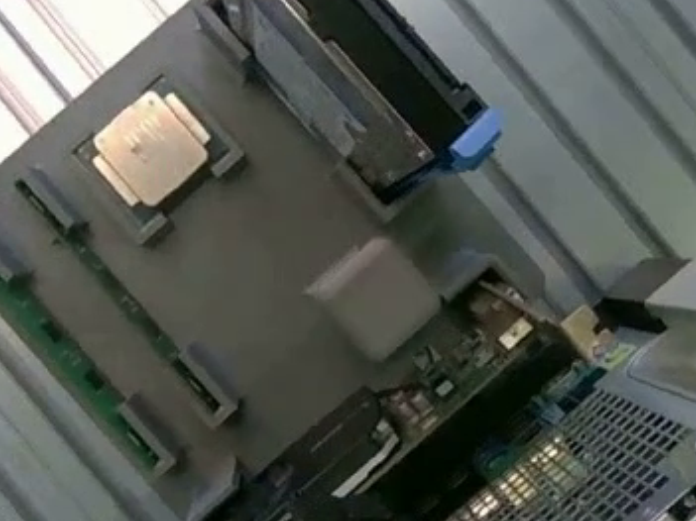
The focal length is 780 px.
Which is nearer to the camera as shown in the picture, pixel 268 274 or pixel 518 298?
pixel 518 298

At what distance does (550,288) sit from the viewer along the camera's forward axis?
39.2 centimetres

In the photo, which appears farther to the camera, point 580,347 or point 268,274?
point 268,274

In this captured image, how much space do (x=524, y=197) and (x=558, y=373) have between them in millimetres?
87

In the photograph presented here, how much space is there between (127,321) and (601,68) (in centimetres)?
26.3

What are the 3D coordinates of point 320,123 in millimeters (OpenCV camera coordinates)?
(-12, -58, 330)

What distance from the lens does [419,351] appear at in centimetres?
34.8

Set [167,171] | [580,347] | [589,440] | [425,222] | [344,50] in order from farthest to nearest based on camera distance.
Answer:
[425,222] → [167,171] → [589,440] → [580,347] → [344,50]

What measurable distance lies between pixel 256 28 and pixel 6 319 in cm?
18.3

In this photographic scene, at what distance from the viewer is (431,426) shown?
0.984 feet

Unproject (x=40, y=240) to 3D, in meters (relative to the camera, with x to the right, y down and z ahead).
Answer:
(-0.145, -0.009, 0.360)

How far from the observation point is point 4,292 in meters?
0.340

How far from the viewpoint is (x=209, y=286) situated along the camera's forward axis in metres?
0.367

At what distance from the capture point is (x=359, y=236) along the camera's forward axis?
0.374 metres

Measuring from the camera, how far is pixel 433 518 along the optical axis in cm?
33.8

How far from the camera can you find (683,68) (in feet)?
1.299

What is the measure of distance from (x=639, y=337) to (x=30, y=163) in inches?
11.37

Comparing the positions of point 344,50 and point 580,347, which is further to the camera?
point 580,347

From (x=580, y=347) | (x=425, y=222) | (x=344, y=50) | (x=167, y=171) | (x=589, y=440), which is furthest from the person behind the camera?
(x=425, y=222)

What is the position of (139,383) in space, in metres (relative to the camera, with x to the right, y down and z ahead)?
(-0.098, 0.058, 0.365)

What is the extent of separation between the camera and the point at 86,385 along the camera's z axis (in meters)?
0.343

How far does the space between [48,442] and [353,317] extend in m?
0.208

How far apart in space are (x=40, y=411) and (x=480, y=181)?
0.789ft
